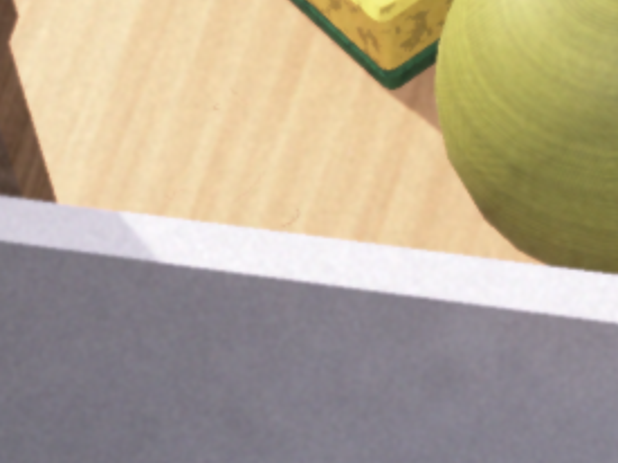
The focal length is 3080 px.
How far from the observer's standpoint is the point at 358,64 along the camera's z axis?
2.130 feet

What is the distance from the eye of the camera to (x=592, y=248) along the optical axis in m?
0.572

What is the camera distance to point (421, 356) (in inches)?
18.38

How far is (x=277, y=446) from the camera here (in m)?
0.500

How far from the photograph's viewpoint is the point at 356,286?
455mm

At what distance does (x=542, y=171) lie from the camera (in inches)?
22.24

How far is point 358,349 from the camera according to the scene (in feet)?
1.540

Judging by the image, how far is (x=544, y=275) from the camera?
453 millimetres

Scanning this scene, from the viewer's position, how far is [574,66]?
1.832 ft
